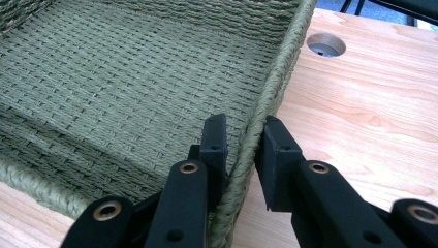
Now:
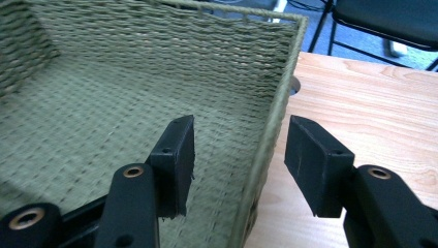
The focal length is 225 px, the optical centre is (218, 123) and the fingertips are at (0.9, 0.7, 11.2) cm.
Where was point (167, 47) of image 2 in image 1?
out of view
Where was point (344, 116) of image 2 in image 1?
[396, 80]
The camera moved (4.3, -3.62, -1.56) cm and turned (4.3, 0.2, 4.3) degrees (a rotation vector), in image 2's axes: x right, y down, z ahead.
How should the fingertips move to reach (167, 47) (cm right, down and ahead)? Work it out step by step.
In image 1: out of view, so can't triangulate
Depth by eye ≈ 28.7 cm
Right of the camera = (x − centre x) × depth / focal length = (167 − 218) × 28.7 / 225 = -6.5 cm
Down from the camera = (y − centre y) × depth / focal length = (47 − 123) × 28.7 / 225 = -9.7 cm
Offset = (right, down, depth) − fingertips = (-6.5, -9.7, 28.7) − (0.9, 0.7, 11.2) = (-7.4, -10.4, 17.5) cm
Between the fingers? no
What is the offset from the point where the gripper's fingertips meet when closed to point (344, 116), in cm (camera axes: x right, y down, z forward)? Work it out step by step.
In image 1: (396, 80)
Lens distortion: small
With the camera's turn undone = (396, 80) rotated by (-4.3, -0.2, -4.3) degrees = (389, 84)
Parallax in x = 389 − 344 = 45 px
Pixels from centre = 389 − 218 = 171 px
Depth = (focal length × move right − pixels from centre × move ahead) / parallax = (225 × 4.3 − 171 × (-1.56)) / 45 = (967.5 − (-266.76)) / 45 = 1234.26 / 45 = 27.4 cm
Right of the camera = (x − centre x) × depth / focal length = (344 − 218) × 27.4 / 225 = 15.3 cm
Down from the camera = (y − centre y) × depth / focal length = (116 − 123) × 27.4 / 225 = -0.9 cm
Offset = (right, down, depth) − fingertips = (15.3, -0.9, 27.4) − (0.9, 0.7, 11.2) = (14.4, -1.6, 16.2) cm
Between the fingers? no
